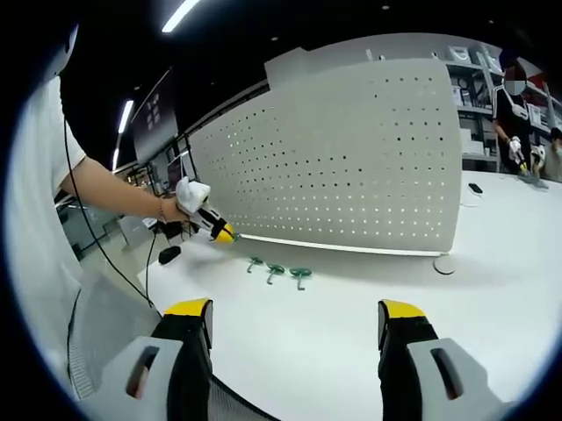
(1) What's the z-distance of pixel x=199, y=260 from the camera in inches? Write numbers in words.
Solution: twenty inches
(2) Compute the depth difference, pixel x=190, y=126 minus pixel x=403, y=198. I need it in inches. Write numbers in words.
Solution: one hundred sixty-two inches
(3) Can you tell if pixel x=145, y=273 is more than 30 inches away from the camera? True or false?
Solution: false
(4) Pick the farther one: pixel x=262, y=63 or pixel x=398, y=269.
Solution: pixel x=262, y=63
